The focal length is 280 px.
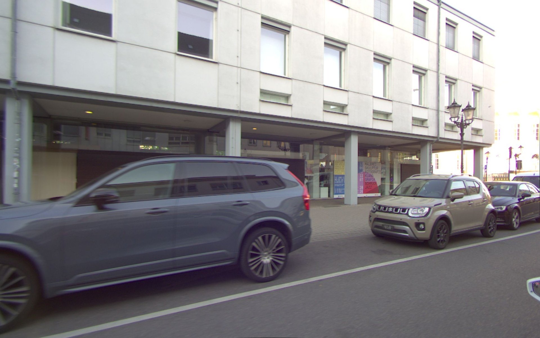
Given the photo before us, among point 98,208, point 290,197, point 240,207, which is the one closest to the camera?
point 98,208

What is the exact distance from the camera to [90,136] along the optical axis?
1116 centimetres

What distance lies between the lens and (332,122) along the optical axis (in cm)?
1280

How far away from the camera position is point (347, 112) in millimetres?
13103

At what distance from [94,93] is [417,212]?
9175 mm

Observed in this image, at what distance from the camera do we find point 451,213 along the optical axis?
6237 millimetres

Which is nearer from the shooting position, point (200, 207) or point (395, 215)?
point (200, 207)

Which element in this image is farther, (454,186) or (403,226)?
(454,186)

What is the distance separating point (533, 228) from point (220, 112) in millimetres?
10416

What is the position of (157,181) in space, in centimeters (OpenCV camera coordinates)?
(-199, 17, 479)

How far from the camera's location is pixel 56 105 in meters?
8.92

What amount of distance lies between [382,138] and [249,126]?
28.5ft

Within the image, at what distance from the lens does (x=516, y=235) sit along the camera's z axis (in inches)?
279

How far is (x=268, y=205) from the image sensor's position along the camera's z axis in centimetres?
407

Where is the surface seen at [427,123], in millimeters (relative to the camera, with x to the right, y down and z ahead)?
(9144, -2678, 16308)

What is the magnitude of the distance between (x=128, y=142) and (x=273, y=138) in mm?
7951

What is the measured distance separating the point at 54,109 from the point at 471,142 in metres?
23.3

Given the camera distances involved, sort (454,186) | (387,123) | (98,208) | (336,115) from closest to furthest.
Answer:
(98,208) → (454,186) → (336,115) → (387,123)

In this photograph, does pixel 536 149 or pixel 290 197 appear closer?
pixel 290 197

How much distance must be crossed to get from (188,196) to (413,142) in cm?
1734

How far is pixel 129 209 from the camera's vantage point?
124 inches

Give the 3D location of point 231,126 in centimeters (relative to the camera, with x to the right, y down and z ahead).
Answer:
(-156, -163, 1062)

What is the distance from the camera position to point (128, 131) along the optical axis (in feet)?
38.7
